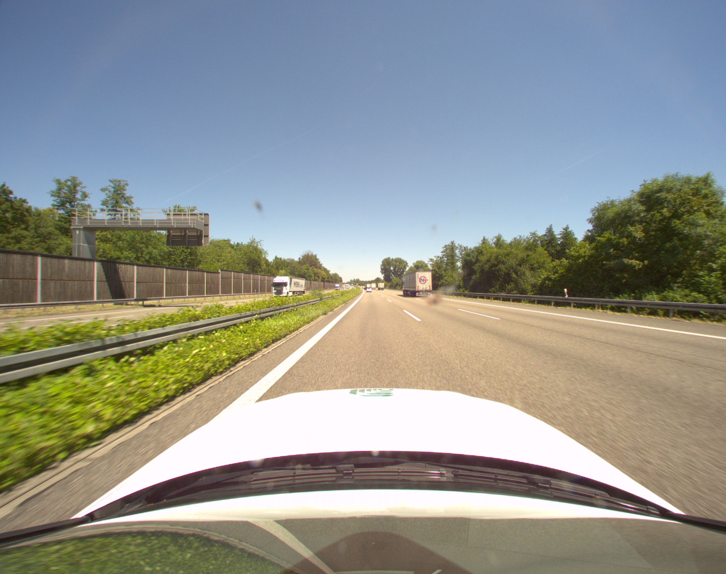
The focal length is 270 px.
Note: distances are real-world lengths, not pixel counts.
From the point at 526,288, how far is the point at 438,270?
3616 cm

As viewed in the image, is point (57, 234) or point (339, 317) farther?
point (57, 234)

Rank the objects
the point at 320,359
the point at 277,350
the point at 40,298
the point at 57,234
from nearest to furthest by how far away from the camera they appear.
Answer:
1. the point at 320,359
2. the point at 277,350
3. the point at 40,298
4. the point at 57,234

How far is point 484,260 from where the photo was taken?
37.8 metres

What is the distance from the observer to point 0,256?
17.9m

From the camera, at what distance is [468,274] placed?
45697 mm

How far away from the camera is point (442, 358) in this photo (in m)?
5.83

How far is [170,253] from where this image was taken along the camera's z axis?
118 ft

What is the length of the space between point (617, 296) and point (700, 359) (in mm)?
15448

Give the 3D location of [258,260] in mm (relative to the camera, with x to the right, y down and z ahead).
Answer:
(-25157, -5551, 62359)

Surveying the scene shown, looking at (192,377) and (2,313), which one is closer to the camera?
(192,377)

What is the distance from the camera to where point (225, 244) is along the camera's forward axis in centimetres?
5126

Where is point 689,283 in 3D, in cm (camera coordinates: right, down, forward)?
(1718, -9, 1453)

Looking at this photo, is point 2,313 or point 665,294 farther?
point 2,313

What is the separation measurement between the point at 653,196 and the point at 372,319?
19.8 metres

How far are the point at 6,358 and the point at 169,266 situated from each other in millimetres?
41820

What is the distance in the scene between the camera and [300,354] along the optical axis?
648cm

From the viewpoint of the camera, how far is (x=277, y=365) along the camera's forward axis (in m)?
5.58

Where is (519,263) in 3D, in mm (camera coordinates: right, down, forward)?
(17957, -2497, 32095)

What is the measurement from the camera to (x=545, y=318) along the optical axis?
1249cm

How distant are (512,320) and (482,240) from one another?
229ft

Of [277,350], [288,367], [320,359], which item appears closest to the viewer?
[288,367]

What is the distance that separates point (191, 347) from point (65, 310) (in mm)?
25175
